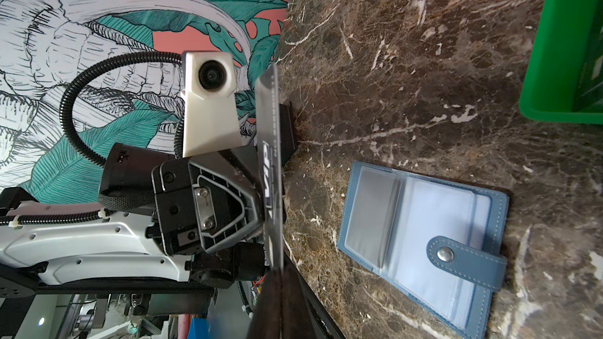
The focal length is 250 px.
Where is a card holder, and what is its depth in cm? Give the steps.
Pixel: (421, 226)
Endpoints: (339, 237), (504, 272)
Apparent size = sqrt((504 - 339)**2 + (272 - 237)**2) = 169 px
True size ~ 16.2 cm
Distance = focal length * true size / apparent size = 250 * 16.2 / 169 = 24.0 cm
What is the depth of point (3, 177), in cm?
55.3
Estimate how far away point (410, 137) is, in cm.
26.4
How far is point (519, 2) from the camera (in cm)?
20.0
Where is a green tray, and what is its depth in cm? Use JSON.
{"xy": [543, 94], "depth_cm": 15.0}
